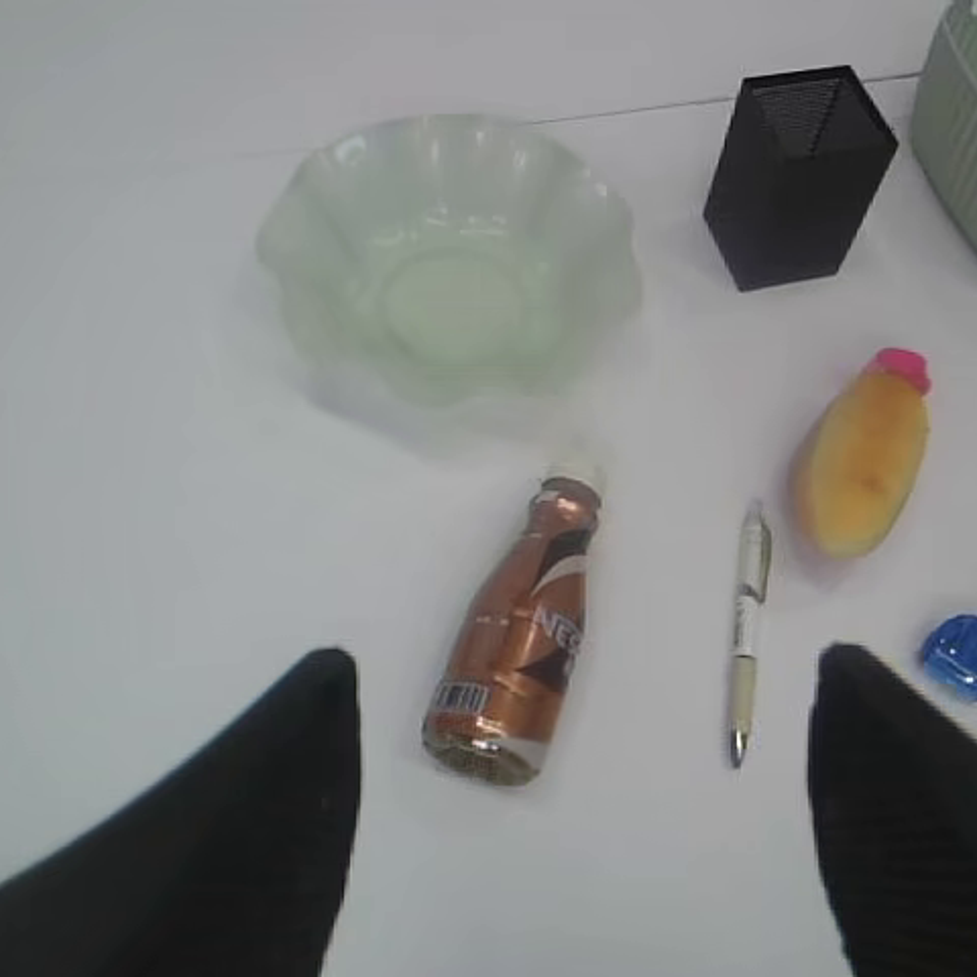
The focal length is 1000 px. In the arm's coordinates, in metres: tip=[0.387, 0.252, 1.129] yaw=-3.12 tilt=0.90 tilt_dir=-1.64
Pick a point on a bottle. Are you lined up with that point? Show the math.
Bottle: at (495, 707)
Going straight down, the gripper lands at: (464, 953)
Error right in the image ≈ 0.006 m
Error up in the image ≈ 0.091 m
Image right, in the arm's axes = (cos(yaw), sin(yaw)) = (cos(-3.12), sin(-3.12)) = (-1.000, -0.022)
Image up, in the arm's axes = (-sin(yaw), cos(yaw)) = (0.022, -1.000)
Move = error right × image right + error up × image up = 0.006 × (-1.000, -0.022) + 0.091 × (0.022, -1.000) = (-0.004, -0.091) m
Target = tip + move = (0.387, 0.252) + (-0.004, -0.091) = (0.383, 0.161) m
Length of the move = √((-0.004)² + (-0.091)²) = 0.091 m
Lined up (within 0.02 m)? 0.091 ≥ 0.02, so no
